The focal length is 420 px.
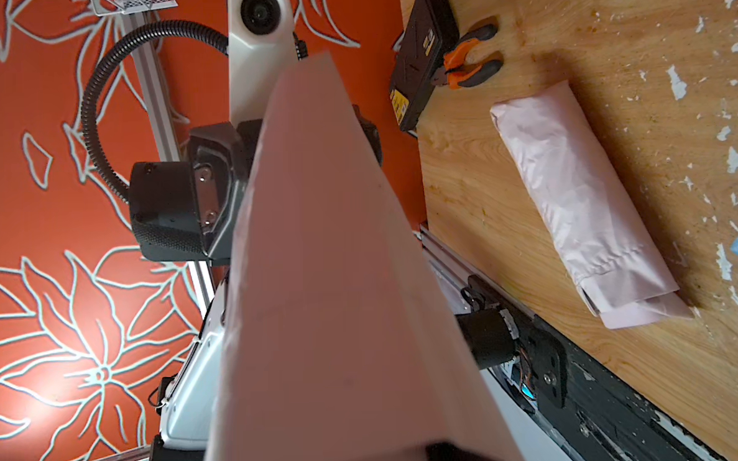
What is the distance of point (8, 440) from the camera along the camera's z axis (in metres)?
0.744

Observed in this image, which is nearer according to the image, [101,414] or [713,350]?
[713,350]

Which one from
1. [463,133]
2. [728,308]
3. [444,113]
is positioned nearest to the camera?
[728,308]

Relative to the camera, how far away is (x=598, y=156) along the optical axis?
314 mm

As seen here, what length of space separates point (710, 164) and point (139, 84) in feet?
2.302

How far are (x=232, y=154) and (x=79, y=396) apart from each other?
0.776 metres

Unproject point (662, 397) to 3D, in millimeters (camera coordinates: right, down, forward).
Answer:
(221, 116, 337)

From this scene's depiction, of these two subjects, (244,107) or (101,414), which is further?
(101,414)

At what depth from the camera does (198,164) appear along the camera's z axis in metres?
0.221

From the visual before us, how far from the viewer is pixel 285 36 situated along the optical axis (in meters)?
0.225

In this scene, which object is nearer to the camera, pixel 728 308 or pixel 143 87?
pixel 728 308

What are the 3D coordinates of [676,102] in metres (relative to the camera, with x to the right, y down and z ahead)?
(0.191, -0.076, 0.265)

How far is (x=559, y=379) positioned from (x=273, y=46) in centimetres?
41.9

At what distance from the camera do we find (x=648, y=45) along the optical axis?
27.3 cm

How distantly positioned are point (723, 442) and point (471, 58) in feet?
1.276

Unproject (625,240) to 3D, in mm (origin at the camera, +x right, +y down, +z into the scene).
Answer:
(173, 5, 293)

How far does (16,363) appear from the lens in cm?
71.1

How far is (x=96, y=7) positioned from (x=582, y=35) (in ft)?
2.208

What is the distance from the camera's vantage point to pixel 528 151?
1.117 ft

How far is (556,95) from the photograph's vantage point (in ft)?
1.088

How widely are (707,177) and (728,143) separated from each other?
0.076 feet

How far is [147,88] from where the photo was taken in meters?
0.629

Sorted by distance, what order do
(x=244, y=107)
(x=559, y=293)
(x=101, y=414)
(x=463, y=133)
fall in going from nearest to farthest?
1. (x=244, y=107)
2. (x=559, y=293)
3. (x=463, y=133)
4. (x=101, y=414)
